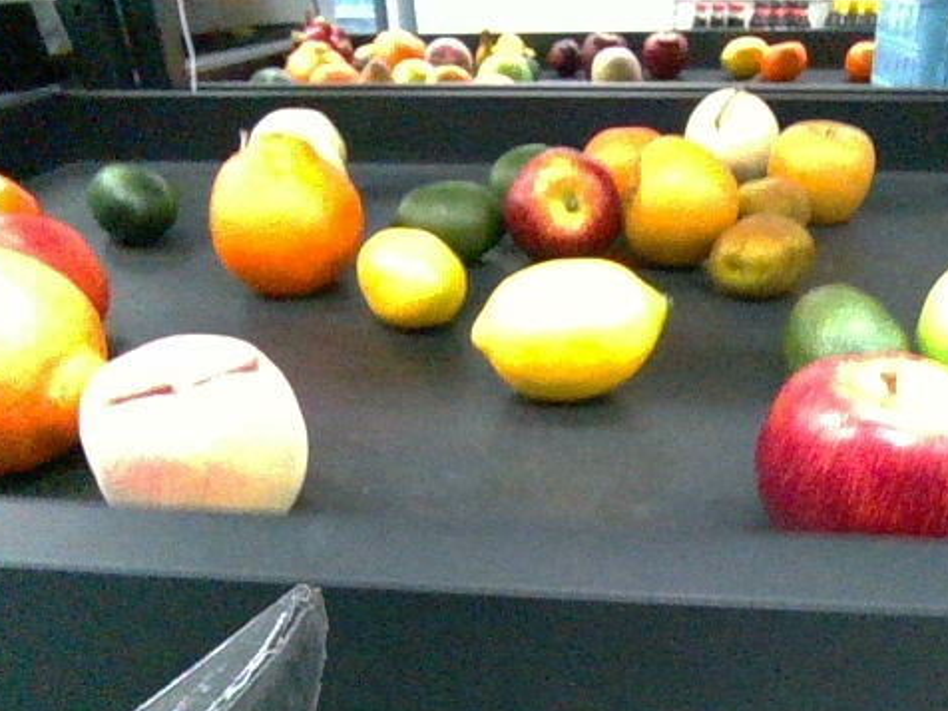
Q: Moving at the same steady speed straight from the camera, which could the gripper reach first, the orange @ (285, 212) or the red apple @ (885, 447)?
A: the red apple
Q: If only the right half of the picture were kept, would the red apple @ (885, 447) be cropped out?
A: no
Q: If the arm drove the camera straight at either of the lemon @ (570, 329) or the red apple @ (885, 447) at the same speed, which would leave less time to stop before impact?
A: the red apple
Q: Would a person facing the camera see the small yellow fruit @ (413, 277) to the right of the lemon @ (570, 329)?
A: yes
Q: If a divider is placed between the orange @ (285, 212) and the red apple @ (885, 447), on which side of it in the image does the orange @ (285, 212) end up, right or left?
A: left
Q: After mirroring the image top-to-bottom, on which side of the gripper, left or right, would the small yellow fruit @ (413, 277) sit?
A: left
